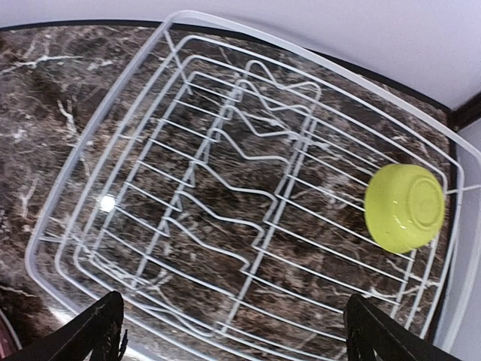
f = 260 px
Question: how far the lime-green bowl at <403, 199> from gripper fingers
Report lengths in cm. Number only.
Answer: 22.8

